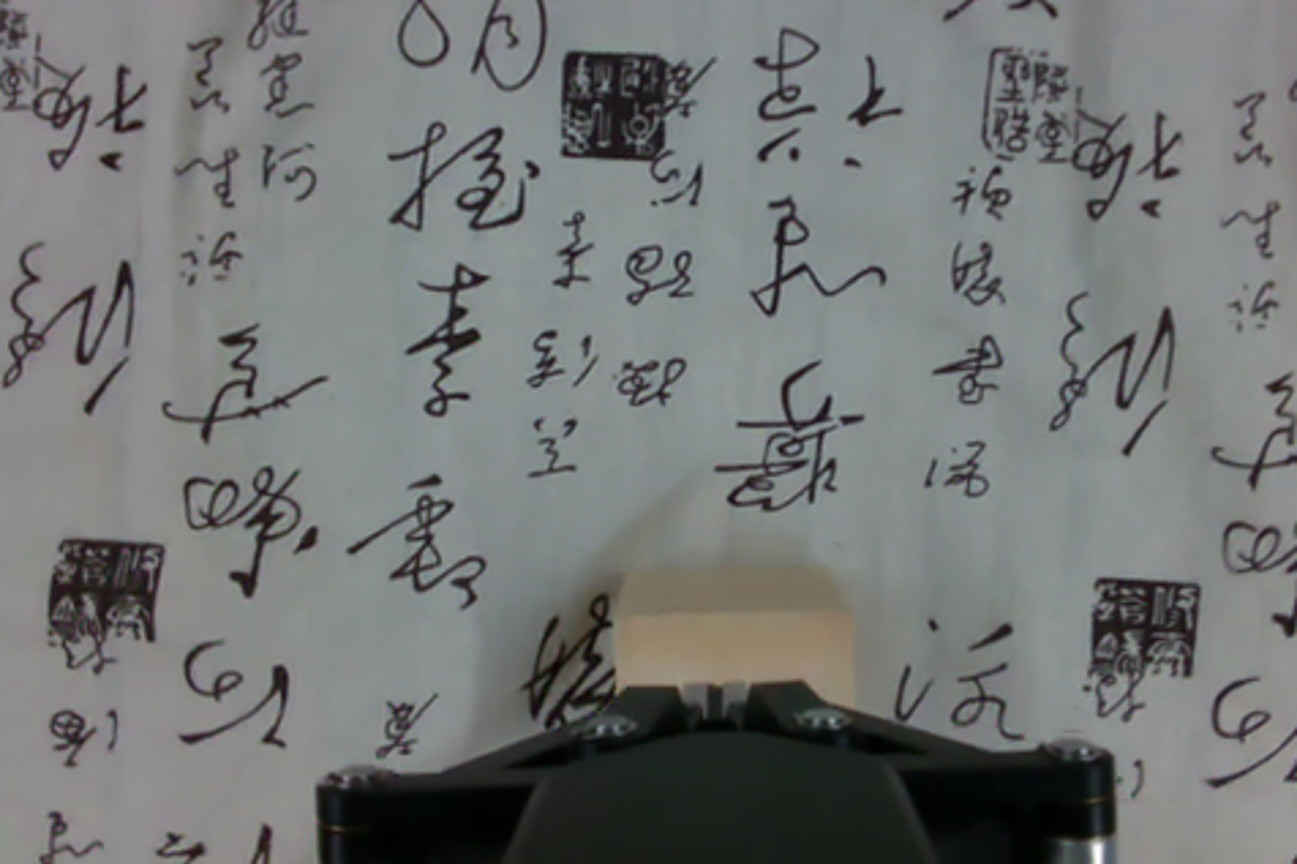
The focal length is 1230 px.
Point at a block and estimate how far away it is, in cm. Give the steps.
Location: (717, 628)
Edges: (614, 637), (854, 637)
Size in the image = 854 − 614 = 240 px
Real size ≈ 6.1 cm
Depth = focal length × real size ÷ size in the image = 1230 × 6.1 ÷ 240 = 31.3 cm
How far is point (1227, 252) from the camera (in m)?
0.358
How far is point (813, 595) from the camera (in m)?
0.327
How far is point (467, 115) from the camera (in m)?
0.355
